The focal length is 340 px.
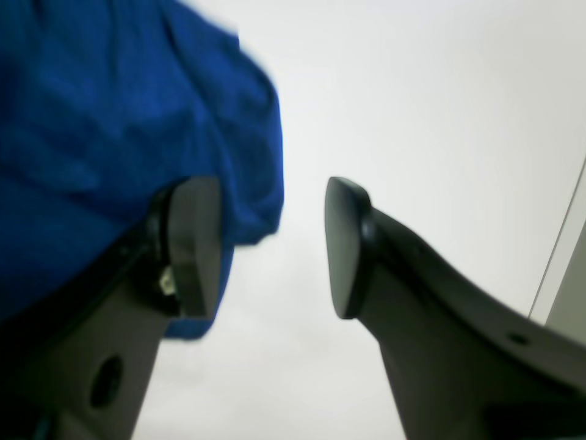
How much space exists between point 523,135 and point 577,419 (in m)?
0.34

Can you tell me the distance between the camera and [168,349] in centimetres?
20.8

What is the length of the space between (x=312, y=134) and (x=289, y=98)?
0.086 ft

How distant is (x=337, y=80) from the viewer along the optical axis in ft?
0.64

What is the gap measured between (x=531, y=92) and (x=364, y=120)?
18.2 cm

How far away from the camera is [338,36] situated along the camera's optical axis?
186 mm

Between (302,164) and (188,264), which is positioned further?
(302,164)

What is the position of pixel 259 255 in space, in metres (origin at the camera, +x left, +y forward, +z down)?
(0.022, 0.215, 0.023)

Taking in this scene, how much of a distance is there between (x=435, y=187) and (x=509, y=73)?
10.6cm

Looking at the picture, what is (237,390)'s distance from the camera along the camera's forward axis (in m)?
0.25

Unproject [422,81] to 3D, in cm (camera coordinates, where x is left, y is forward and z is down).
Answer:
(-8.7, 22.7, -9.3)

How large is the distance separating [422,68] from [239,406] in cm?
27.9

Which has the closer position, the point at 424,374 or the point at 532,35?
the point at 424,374

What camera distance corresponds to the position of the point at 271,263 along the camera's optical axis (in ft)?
0.73

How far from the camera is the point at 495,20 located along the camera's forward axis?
0.783ft

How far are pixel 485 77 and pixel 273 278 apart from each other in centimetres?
21.9

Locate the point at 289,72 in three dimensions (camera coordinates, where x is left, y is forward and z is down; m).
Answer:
(0.002, 0.179, -0.079)

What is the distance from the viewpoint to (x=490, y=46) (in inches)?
9.66

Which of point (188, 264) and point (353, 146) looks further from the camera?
point (353, 146)

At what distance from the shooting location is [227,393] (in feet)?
0.81

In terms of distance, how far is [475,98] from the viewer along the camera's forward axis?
258 millimetres
